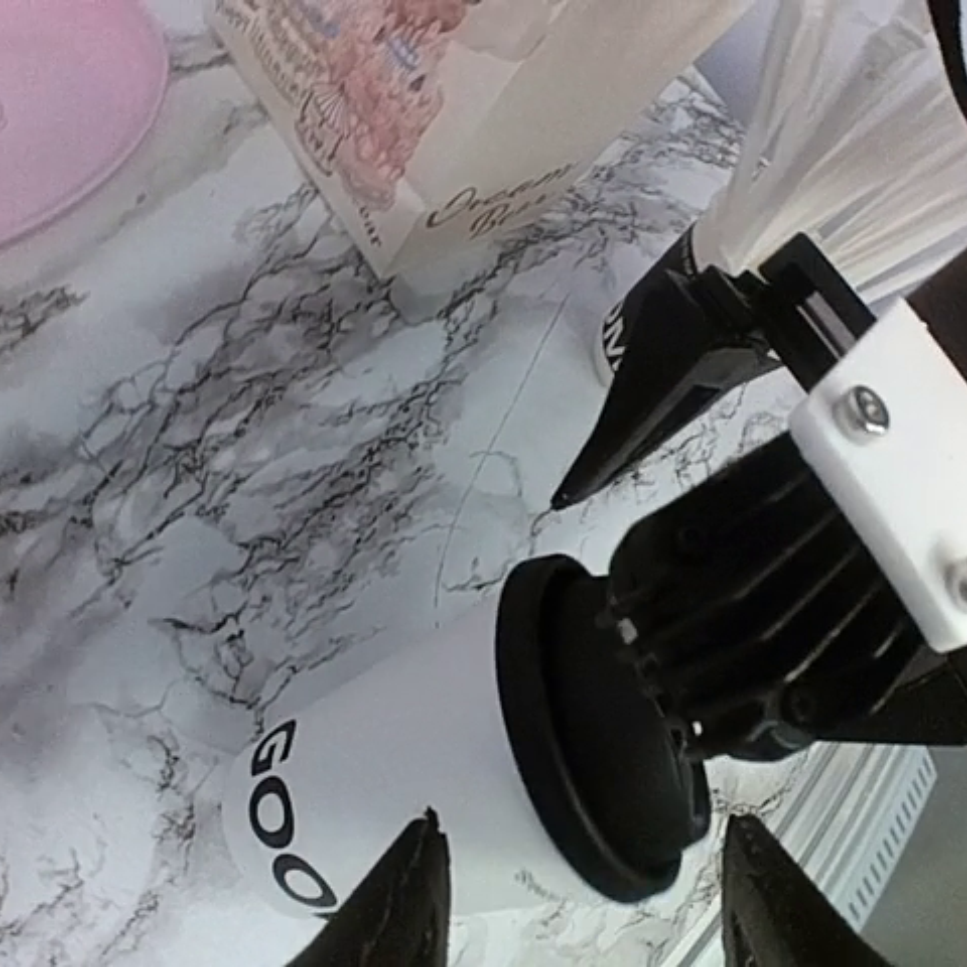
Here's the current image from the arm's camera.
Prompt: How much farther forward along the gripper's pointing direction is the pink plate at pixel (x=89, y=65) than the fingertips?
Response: 8.9 inches

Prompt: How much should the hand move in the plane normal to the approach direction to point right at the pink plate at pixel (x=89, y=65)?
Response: left by 9.4 inches, up by 7.2 inches

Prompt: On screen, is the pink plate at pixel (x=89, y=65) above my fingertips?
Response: yes

